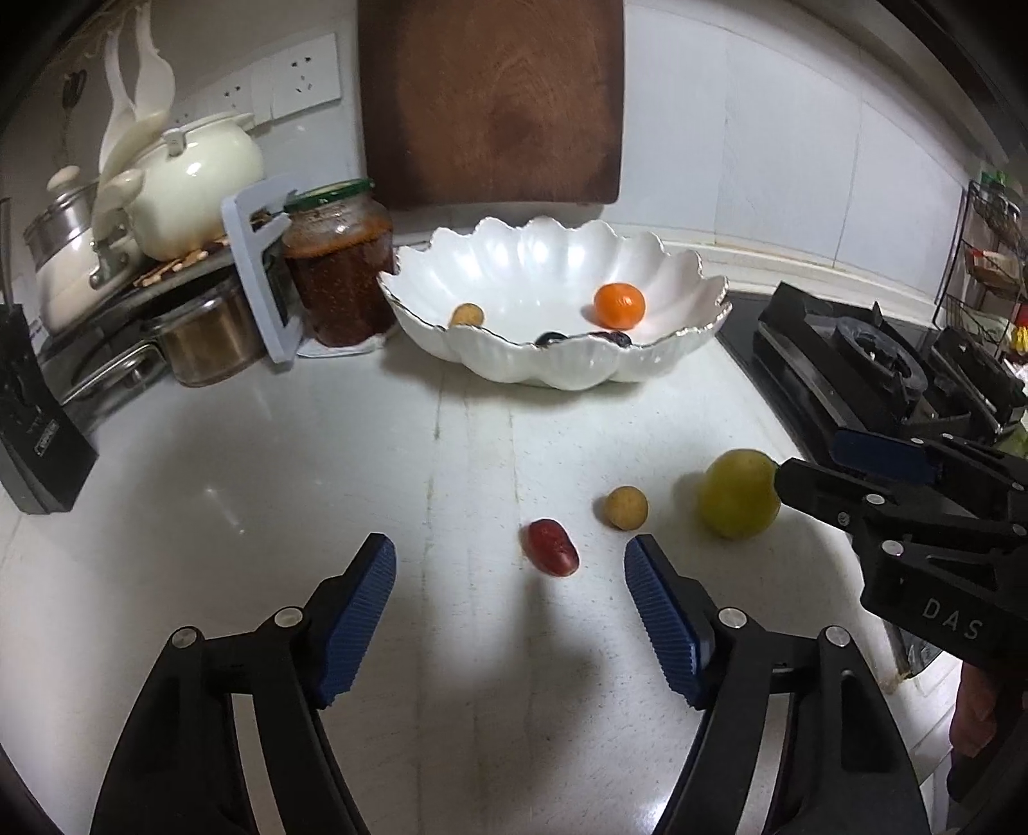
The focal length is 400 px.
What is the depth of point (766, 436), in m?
0.24
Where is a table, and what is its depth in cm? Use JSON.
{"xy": [257, 488], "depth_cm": 22.5}
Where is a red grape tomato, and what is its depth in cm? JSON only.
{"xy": [551, 548], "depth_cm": 17.8}
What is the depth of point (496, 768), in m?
0.12
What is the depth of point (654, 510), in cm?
20.7
